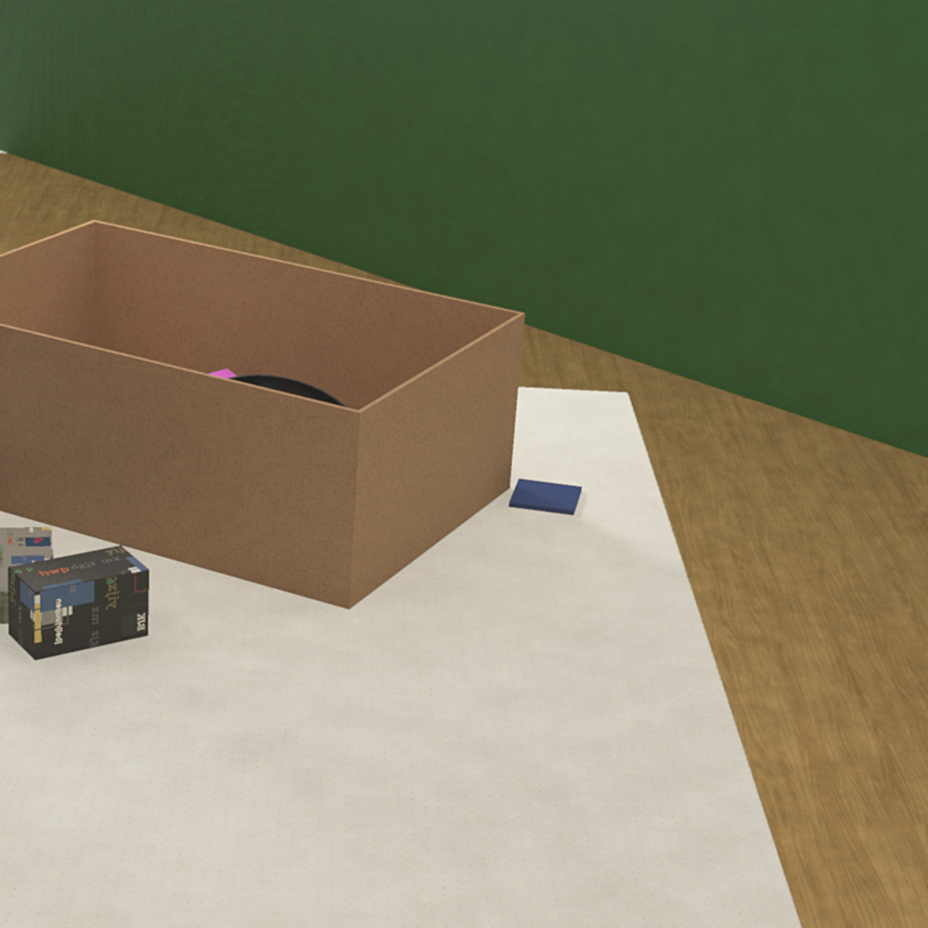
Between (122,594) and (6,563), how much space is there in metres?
0.160

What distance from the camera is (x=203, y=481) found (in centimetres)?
233.2

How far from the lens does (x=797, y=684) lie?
3.999 metres

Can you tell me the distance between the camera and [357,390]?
2685 millimetres

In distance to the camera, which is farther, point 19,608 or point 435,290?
point 435,290

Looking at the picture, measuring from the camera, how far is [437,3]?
574.5 centimetres

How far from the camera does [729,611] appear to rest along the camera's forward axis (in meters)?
4.267

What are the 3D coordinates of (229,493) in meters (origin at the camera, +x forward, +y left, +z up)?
(2.322, 0.247, -0.031)

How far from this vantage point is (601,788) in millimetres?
1996

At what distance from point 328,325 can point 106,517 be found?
0.417 metres

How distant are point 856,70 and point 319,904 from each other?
11.725 ft

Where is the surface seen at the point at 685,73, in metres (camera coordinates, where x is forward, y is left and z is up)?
(5.292, -0.531, 0.936)

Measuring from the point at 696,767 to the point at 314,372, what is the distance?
2.847 ft

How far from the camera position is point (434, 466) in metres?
2.419

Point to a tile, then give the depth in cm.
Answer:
(545, 496), 260.4 cm

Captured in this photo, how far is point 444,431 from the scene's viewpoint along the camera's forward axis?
7.943 ft

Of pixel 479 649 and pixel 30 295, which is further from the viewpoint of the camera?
pixel 30 295

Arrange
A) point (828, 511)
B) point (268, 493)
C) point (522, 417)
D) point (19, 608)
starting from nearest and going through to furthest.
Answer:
point (19, 608) → point (268, 493) → point (522, 417) → point (828, 511)
